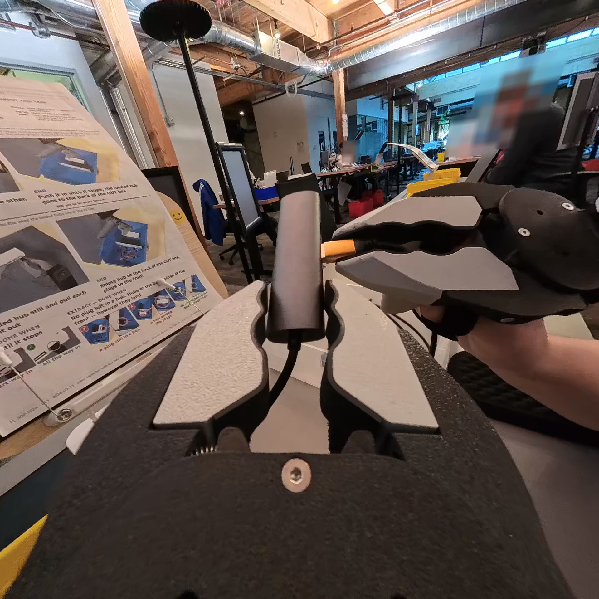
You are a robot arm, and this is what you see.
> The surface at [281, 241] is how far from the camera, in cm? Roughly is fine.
15cm
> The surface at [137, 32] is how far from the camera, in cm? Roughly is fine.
253cm
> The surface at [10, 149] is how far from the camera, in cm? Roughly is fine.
30cm
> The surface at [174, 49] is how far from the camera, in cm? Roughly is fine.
397cm
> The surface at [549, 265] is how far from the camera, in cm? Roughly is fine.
13cm
